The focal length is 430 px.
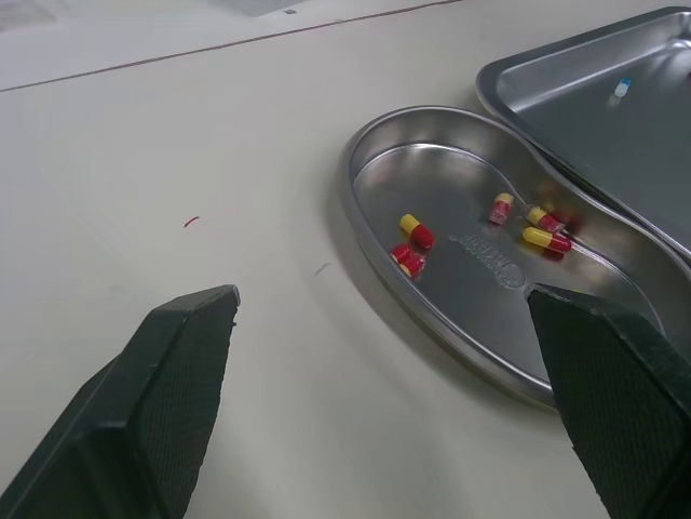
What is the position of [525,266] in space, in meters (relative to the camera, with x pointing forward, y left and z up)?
(0.195, -0.081, -0.002)

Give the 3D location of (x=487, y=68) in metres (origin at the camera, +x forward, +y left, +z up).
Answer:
(0.257, -0.085, 0.117)

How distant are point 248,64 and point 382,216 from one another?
0.491ft

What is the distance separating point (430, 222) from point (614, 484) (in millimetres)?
147

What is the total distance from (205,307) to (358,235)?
99 mm

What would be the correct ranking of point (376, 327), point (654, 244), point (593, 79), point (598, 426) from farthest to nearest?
point (593, 79)
point (654, 244)
point (376, 327)
point (598, 426)

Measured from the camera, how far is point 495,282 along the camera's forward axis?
187mm

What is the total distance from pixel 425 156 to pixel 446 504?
0.546 feet

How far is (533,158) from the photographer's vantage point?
8.56 inches

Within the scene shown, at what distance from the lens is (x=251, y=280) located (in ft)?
0.56

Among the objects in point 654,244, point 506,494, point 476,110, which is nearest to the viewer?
point 506,494

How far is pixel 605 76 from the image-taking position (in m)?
0.32

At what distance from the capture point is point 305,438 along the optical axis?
0.14 m

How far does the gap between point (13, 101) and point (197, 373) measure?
24.0 centimetres

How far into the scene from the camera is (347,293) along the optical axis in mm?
173

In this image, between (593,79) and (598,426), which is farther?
(593,79)

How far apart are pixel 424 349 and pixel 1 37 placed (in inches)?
12.42

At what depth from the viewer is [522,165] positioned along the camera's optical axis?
8.80 inches

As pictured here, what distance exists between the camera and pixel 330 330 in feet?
0.53

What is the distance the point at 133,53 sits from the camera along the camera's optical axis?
0.870ft

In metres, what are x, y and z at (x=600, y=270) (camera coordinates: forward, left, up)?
(0.195, -0.117, -0.004)

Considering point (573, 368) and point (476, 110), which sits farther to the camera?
point (476, 110)

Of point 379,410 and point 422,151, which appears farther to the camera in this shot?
point 422,151
